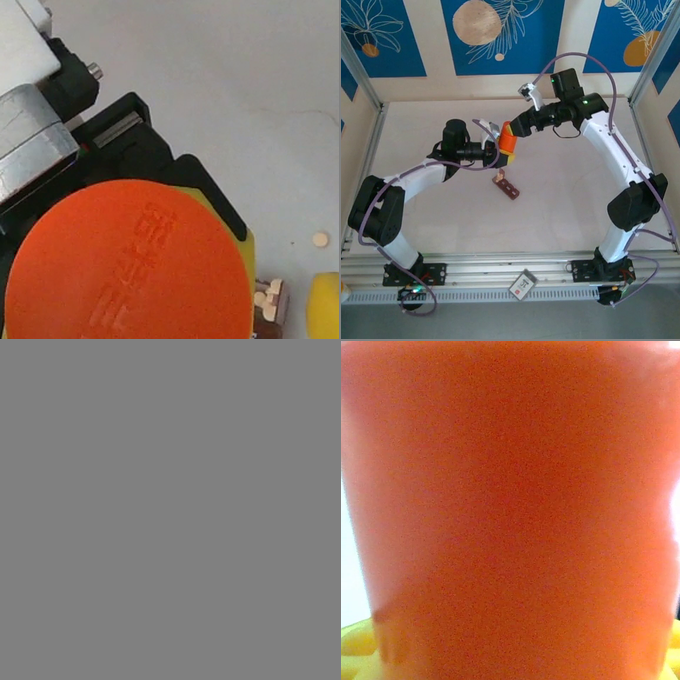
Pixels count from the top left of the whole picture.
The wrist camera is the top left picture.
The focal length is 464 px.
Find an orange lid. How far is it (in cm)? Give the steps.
Location: (127, 298)
Opposite edges: (5, 294), (251, 294)
Size in pixels = 251 - 5 = 246 px
Real size ≈ 4.7 cm
Distance = focal length * real size / size in pixels = 464 * 4.7 / 246 = 8.9 cm
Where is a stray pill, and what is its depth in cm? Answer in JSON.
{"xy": [320, 239], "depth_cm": 36.6}
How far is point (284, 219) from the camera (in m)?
0.39
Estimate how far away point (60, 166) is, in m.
0.12
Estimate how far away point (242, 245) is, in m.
0.17
